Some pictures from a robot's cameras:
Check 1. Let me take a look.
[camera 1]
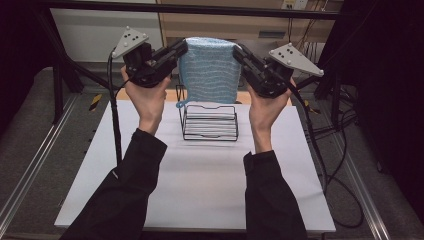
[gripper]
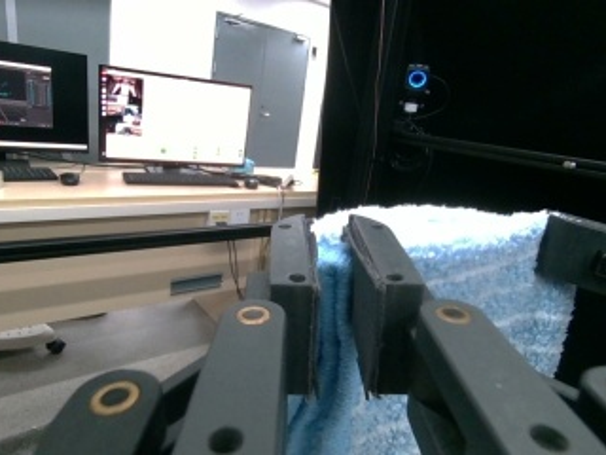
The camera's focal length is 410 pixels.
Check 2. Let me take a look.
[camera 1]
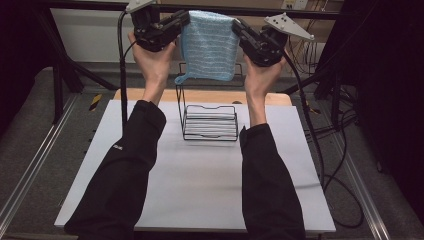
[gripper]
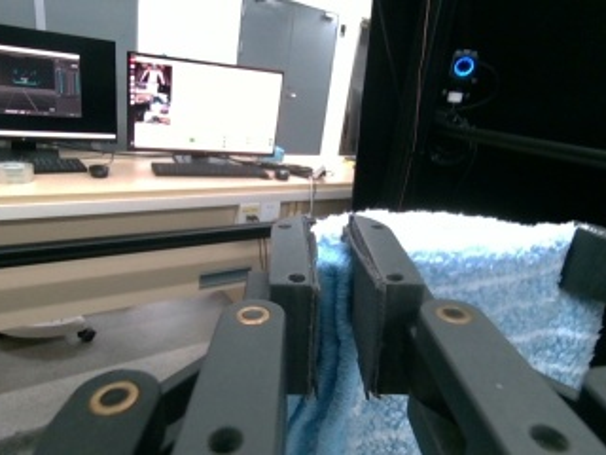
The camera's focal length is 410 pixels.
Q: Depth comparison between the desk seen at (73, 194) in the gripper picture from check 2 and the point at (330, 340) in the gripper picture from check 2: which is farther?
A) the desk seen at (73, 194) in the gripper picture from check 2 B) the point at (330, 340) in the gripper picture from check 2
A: A
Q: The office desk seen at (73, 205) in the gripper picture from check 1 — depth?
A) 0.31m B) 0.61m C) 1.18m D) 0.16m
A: C
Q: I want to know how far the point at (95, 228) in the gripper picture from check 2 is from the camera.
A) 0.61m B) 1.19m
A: B
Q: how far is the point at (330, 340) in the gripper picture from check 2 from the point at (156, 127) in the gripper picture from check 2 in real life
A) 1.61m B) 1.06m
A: A
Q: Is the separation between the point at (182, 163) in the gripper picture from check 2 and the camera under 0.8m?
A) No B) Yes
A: A
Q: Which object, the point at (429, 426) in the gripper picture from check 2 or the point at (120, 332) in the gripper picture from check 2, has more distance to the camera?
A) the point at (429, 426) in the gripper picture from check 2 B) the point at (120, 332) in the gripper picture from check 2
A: B
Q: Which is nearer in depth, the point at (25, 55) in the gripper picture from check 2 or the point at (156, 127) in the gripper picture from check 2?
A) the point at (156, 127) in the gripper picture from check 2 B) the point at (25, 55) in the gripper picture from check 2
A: B
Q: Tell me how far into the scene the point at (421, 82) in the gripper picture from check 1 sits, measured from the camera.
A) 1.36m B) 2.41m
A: A
